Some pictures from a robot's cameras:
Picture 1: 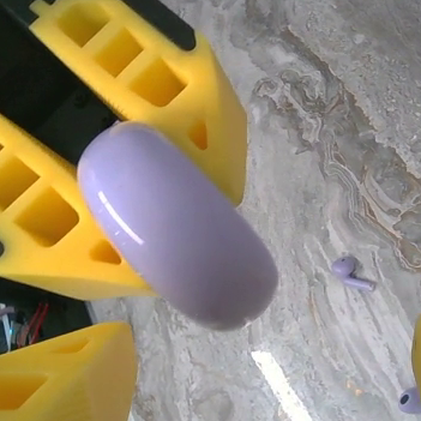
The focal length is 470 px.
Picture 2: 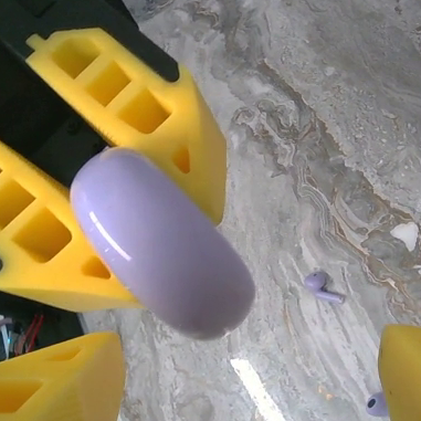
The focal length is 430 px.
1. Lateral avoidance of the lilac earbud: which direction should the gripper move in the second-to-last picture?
left
